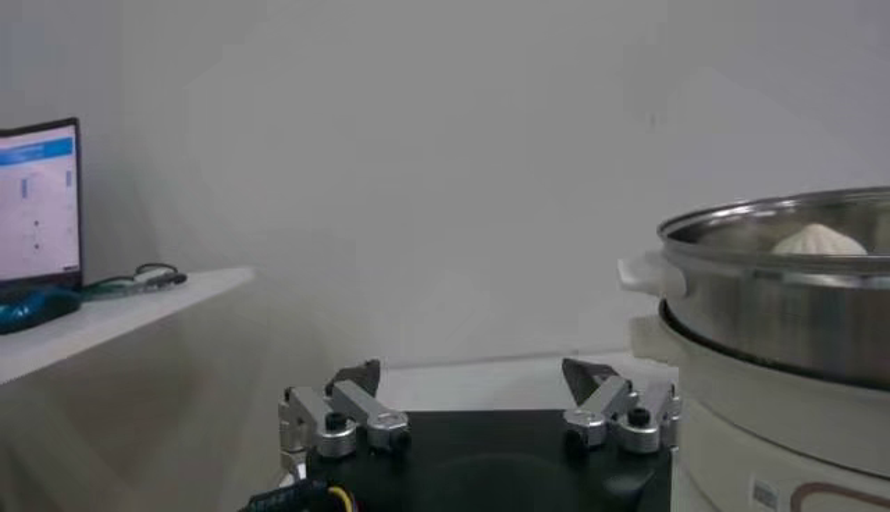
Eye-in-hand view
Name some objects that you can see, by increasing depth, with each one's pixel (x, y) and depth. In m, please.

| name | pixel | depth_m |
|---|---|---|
| white electric steamer pot | [783, 362] | 0.275 |
| white steamed bun | [812, 238] | 0.403 |
| blue computer mouse | [43, 305] | 0.443 |

